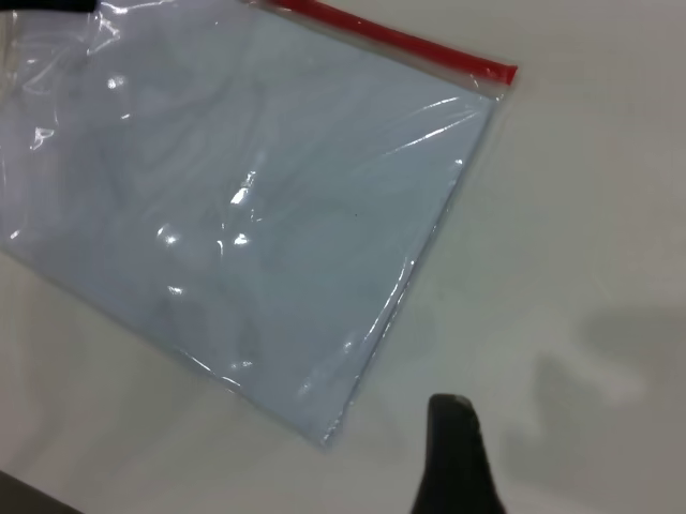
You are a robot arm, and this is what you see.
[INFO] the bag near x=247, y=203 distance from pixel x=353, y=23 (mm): 128
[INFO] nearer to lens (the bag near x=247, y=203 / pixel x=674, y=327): pixel x=674, y=327
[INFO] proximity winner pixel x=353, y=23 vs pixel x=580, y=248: pixel x=580, y=248
